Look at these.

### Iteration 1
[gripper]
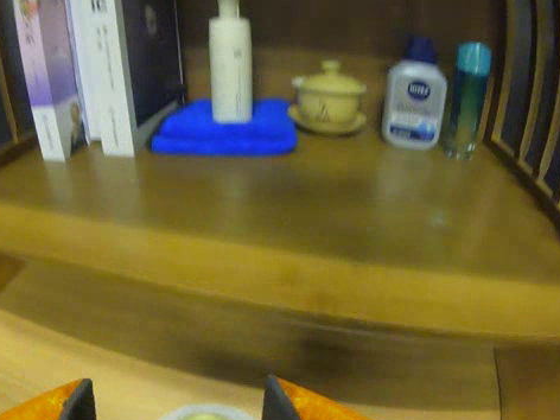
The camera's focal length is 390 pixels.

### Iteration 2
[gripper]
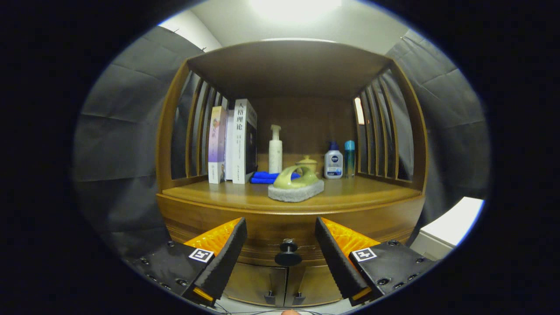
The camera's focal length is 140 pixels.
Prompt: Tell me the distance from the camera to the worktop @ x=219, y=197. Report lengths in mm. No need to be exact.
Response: 229

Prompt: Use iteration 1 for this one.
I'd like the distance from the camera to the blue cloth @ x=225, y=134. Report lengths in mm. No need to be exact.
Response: 353

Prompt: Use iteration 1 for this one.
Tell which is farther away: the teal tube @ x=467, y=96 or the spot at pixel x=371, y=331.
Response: teal tube @ x=467, y=96

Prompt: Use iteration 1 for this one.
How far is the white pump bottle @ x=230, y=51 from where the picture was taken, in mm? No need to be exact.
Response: 355

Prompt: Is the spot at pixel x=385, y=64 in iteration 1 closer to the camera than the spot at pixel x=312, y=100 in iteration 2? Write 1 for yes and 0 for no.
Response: 1

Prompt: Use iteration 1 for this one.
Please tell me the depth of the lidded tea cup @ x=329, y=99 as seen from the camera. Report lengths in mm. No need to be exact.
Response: 380

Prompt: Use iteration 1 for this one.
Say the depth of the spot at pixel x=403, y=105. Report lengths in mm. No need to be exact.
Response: 378

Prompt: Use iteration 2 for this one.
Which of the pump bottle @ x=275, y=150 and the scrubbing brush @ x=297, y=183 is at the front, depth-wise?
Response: scrubbing brush

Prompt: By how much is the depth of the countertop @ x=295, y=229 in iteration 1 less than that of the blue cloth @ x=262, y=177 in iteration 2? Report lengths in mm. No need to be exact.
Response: 128

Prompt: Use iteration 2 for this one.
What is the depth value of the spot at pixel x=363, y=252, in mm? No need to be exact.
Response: 63

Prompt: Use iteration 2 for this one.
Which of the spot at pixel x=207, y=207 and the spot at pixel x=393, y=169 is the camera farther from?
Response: spot at pixel x=393, y=169

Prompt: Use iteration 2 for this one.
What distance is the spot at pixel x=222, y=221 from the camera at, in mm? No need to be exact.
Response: 188

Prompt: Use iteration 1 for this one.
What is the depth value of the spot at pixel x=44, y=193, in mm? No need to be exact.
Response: 274

